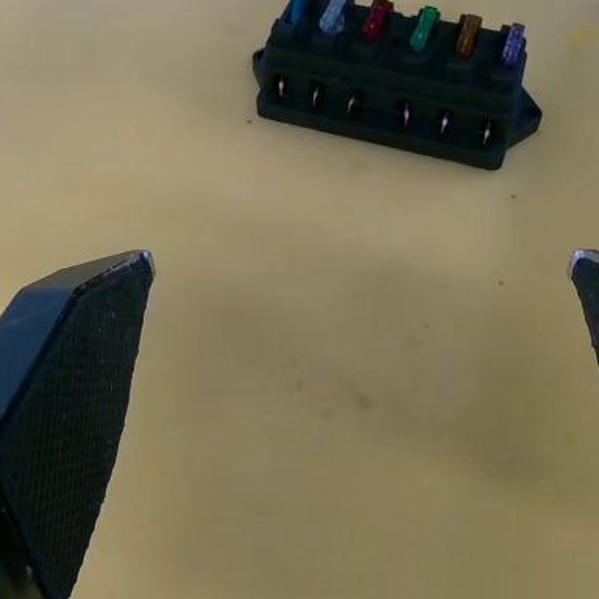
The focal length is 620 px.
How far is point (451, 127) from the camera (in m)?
0.223
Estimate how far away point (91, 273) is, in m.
0.086
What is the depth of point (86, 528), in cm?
7.4
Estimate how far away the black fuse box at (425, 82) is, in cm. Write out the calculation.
True size ≈ 10.5 cm
Endpoints: (262, 50), (536, 104)
Size in pixels = sqrt((536 - 262)^2 + (104 - 50)^2) = 279 px
Distance = focal length * true size / size in pixels = 620 * 10.5 / 279 = 23.3 cm
